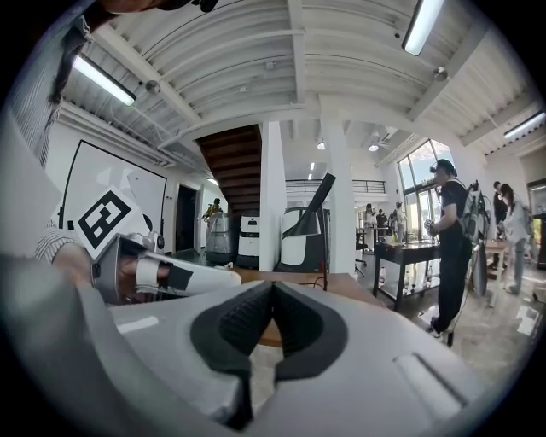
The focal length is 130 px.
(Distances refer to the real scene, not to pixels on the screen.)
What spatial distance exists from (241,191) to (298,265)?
7.546 ft

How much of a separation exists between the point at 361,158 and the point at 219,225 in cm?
820.7

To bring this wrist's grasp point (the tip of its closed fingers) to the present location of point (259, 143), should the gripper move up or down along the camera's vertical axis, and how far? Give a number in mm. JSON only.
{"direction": "up", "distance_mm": 1456}

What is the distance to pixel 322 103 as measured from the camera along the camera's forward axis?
1.359 m

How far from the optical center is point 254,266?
7.261ft

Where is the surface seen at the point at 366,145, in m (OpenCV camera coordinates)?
(5.084, -4.006, 5.618)

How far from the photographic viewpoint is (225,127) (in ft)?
5.899

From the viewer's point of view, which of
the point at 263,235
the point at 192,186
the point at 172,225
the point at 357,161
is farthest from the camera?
the point at 357,161

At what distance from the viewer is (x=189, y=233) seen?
3740 mm

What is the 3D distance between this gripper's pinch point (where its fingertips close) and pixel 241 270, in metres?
0.905

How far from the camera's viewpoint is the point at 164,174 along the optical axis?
2.698 meters

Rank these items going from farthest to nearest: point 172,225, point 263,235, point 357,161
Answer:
1. point 357,161
2. point 172,225
3. point 263,235

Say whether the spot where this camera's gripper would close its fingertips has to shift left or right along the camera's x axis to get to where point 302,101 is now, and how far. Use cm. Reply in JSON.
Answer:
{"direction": "right", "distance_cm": 39.3}

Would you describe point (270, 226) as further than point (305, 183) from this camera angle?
No

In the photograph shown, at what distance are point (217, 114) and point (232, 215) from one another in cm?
197.1

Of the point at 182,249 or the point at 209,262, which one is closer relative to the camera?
the point at 209,262

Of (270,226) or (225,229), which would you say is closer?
(270,226)

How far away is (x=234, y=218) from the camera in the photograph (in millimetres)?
2792

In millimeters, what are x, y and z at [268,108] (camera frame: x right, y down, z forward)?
(-77, -1544, 1491)

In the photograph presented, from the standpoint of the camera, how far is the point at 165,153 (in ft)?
7.262

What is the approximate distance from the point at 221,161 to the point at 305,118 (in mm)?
1917

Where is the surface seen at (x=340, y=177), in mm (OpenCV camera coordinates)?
(714, -432, 1250)

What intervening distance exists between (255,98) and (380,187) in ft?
26.534

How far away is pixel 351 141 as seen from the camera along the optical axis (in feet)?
18.421

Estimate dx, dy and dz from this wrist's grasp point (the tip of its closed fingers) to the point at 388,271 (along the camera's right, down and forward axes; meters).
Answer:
(1.496, 0.641, 1.165)

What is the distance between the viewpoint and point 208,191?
158.31 inches

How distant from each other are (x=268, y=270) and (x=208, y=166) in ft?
8.136
